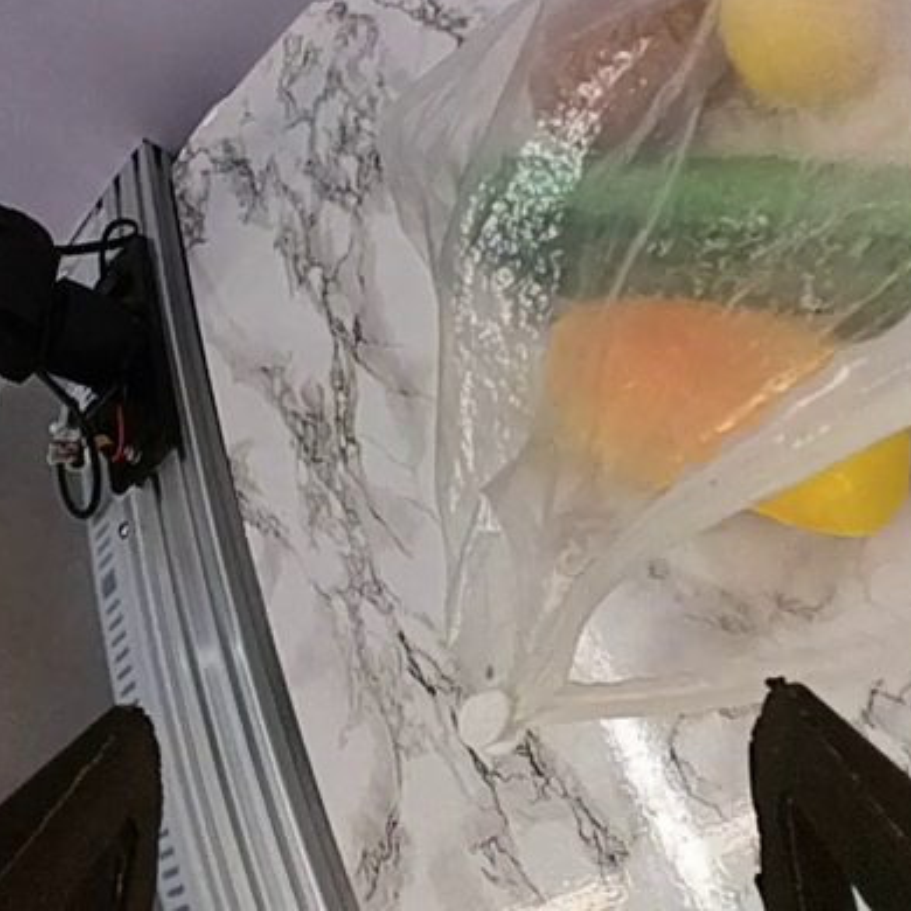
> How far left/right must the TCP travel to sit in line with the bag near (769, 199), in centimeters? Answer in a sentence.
In the left-right direction, the bag near (769, 199) is displaced from the claw by 10.5 cm to the right.
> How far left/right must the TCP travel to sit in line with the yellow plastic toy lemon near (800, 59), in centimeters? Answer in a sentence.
In the left-right direction, the yellow plastic toy lemon near (800, 59) is displaced from the claw by 11.6 cm to the right.
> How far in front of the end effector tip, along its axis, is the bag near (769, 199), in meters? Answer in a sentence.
Along the tool axis, the bag near (769, 199) sits beyond the tool tip by 0.176 m.
